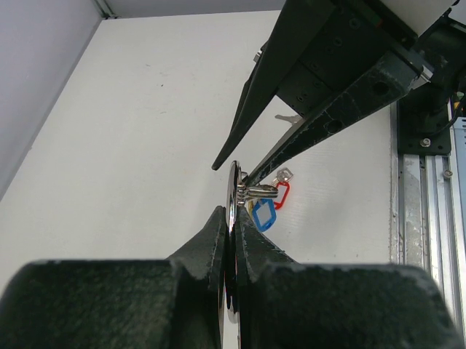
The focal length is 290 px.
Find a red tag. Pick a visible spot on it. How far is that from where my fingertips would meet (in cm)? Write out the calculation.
Where the fingertips would meet: pixel (233, 212), depth ~ 14.9 cm
Red tag: pixel (284, 185), depth ~ 44.9 cm
Ahead = object depth - fingertip depth = 44.9 - 14.9 = 30.0 cm
Right of the fingertips ~ 8.0 cm
Down from the fingertips ~ -0.5 cm
Distance = sqrt(ahead**2 + right**2 + down**2) = sqrt(30.0**2 + 8.0**2 + (-0.5)**2) = 31.1 cm
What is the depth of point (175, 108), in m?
0.568
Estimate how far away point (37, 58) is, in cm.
63.3
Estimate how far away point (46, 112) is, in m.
0.648
